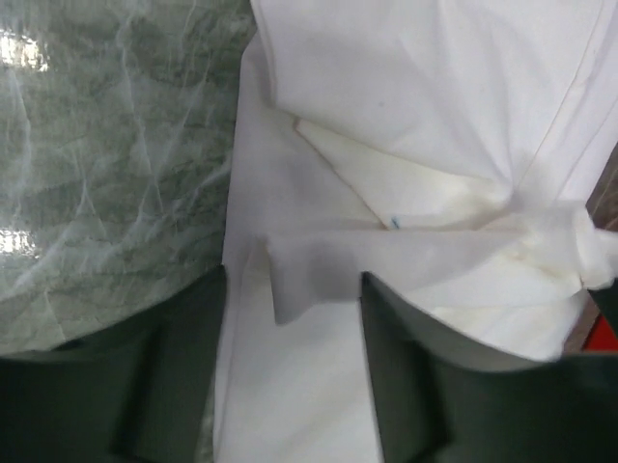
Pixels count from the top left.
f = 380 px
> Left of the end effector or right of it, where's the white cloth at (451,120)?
right
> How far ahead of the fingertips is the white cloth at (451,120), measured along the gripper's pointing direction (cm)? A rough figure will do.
7
